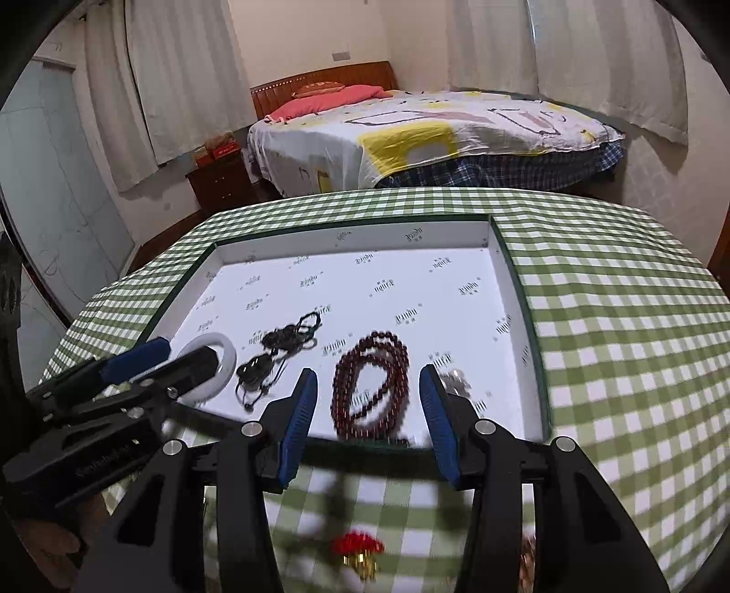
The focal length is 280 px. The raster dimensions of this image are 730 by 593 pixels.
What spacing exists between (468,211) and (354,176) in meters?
0.24

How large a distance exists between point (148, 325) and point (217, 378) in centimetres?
11.3

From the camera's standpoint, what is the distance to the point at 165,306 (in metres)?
0.24

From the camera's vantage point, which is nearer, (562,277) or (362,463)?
(362,463)

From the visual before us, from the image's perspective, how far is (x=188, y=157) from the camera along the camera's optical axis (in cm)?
176.0

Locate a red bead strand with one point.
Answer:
(372,387)

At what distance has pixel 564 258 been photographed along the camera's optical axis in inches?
9.14

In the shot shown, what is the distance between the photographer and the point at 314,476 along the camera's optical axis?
0.459 ft

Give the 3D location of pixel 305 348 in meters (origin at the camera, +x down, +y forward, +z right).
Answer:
(0.034, 0.211, -0.049)

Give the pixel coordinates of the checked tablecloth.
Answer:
[629, 328]

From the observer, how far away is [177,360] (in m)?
0.12

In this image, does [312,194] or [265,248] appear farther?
[312,194]

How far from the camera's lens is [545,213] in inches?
12.85

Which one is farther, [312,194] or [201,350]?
[312,194]

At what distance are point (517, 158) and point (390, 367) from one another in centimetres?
72.0

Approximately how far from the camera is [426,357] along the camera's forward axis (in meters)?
0.19

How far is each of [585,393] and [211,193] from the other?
2.31m

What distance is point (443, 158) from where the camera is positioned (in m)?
0.52

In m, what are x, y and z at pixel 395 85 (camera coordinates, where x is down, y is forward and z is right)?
(-2.206, 2.156, 0.263)
